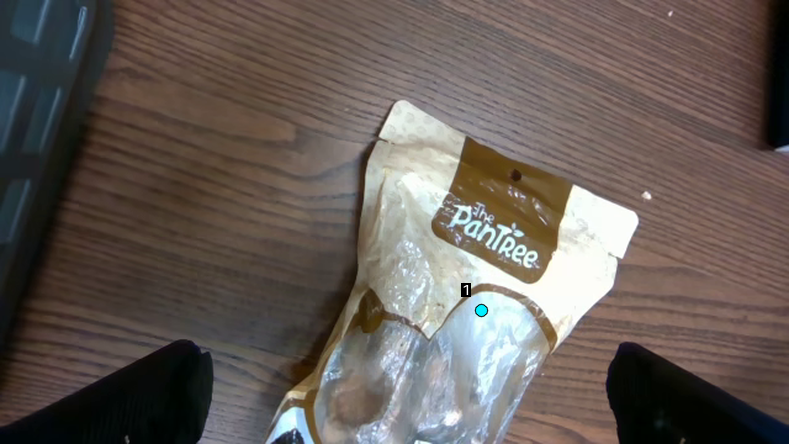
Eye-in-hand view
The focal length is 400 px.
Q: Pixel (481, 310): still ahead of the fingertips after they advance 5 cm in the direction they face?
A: Yes
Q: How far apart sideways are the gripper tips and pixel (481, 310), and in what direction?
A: 4.6 cm to the right
